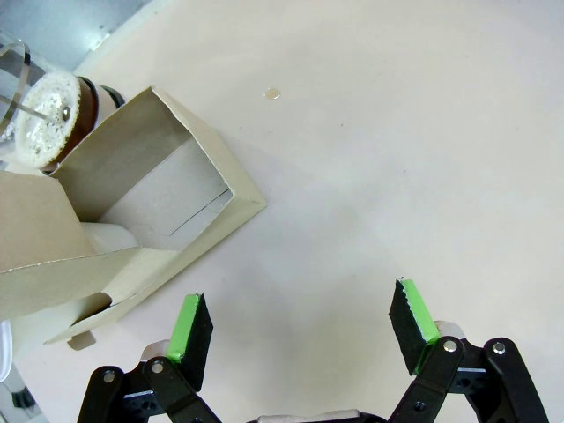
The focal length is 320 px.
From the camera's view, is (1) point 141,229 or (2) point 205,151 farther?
(1) point 141,229

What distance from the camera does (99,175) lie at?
210 mm

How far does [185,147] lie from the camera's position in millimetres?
258

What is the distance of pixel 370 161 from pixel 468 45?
0.504ft

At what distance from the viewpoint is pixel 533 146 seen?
0.215 metres

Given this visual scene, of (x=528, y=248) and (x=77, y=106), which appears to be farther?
(x=528, y=248)

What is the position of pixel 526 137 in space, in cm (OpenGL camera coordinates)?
(21.5, 7.0, -21.7)

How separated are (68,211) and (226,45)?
197 mm

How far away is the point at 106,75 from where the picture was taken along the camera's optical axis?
27.6cm

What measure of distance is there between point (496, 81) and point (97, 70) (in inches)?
15.60

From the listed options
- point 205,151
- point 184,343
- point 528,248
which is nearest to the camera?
point 184,343

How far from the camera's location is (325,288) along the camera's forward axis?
0.237 m

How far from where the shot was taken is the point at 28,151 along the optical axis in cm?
17.5

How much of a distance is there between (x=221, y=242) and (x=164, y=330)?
96mm

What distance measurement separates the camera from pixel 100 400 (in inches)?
2.90

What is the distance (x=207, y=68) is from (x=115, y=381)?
0.842 ft

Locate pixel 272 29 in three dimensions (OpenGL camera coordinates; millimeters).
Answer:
(-8, 167, -253)

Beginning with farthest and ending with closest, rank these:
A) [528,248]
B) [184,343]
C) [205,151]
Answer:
1. [528,248]
2. [205,151]
3. [184,343]

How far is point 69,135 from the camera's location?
179 mm

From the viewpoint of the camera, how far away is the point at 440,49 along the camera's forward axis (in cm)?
23.1

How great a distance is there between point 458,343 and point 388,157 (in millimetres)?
177

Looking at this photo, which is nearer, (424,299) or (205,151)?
(205,151)

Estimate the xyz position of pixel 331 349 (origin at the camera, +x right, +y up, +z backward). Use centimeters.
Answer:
(3.9, -10.4, -23.4)
